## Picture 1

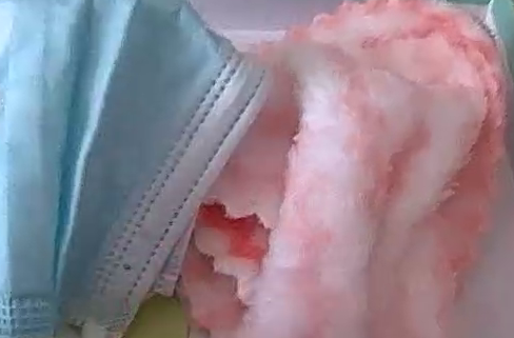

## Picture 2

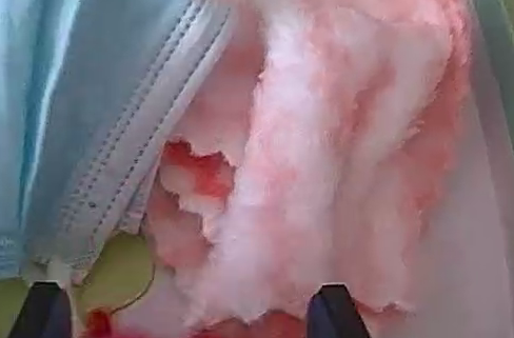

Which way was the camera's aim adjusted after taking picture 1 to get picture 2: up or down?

Down.

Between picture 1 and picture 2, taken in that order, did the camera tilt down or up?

Down.

